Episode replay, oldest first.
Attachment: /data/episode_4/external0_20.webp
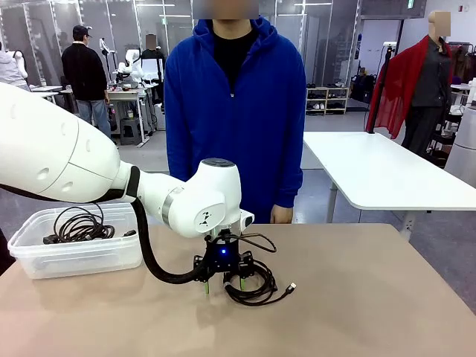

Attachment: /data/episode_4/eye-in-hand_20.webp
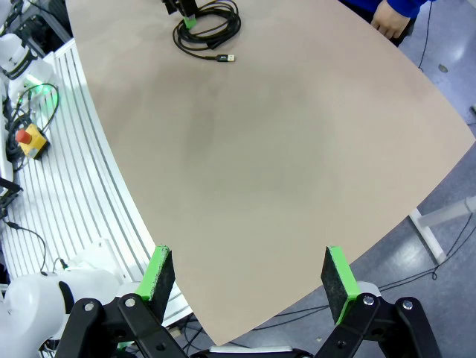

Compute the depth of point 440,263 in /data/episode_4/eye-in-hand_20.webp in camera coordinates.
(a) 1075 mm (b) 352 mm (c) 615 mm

(a) 1075 mm

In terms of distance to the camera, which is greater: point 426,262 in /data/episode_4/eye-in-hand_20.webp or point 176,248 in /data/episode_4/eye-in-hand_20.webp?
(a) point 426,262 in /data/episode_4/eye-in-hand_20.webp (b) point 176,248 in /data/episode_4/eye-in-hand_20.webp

(a) point 426,262 in /data/episode_4/eye-in-hand_20.webp

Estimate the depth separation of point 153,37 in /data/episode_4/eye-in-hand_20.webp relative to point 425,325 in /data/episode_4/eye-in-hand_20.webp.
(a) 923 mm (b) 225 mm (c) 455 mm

(c) 455 mm

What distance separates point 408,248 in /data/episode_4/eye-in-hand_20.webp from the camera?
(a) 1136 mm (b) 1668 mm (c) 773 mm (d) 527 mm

(a) 1136 mm

